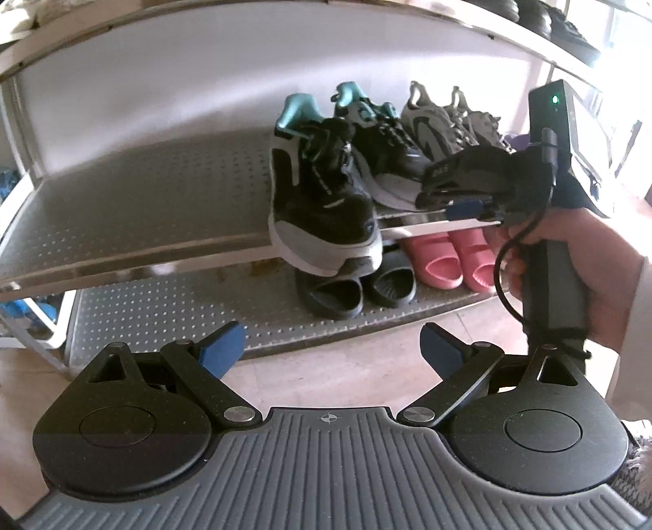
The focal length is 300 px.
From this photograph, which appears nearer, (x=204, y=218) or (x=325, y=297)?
(x=204, y=218)

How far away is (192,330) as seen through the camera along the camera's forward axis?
0.517 meters

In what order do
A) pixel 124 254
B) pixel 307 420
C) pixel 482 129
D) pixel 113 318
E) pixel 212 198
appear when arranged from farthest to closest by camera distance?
pixel 113 318, pixel 482 129, pixel 212 198, pixel 124 254, pixel 307 420

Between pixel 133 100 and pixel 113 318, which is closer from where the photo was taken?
pixel 133 100

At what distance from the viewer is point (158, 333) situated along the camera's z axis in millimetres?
502

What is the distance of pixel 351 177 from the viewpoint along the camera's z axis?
1.042 feet

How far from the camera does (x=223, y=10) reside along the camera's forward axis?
1.088ft

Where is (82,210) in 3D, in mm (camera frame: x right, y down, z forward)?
(-374, -74, 332)

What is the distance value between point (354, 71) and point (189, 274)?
52.8 cm

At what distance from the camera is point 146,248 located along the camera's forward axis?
11.78 inches

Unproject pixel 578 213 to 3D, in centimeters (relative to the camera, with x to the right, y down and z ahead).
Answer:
(15.9, -3.1, 14.8)

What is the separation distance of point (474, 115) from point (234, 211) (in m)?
0.414

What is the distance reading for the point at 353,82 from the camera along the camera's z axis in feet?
1.399

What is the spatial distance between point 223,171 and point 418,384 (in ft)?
1.682

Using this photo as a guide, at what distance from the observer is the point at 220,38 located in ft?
1.210

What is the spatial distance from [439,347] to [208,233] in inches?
11.29

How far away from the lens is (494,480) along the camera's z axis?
1.53 inches

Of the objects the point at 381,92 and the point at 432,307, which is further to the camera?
the point at 432,307

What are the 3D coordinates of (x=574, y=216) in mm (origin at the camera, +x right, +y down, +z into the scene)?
(157, -29, 150)

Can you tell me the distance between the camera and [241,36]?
37.7 cm

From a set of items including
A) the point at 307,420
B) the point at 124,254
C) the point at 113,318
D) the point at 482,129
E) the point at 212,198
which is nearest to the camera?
the point at 307,420

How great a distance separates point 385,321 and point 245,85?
0.507 m

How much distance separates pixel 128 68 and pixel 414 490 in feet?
1.943
